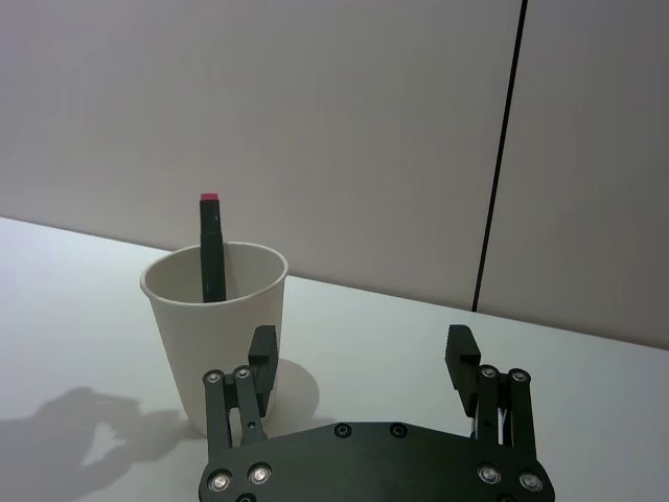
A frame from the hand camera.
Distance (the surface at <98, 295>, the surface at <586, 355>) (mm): 495
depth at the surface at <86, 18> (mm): 466
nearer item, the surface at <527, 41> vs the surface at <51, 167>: surface at <527, 41>
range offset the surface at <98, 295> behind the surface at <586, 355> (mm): 87
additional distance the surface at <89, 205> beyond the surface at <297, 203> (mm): 124
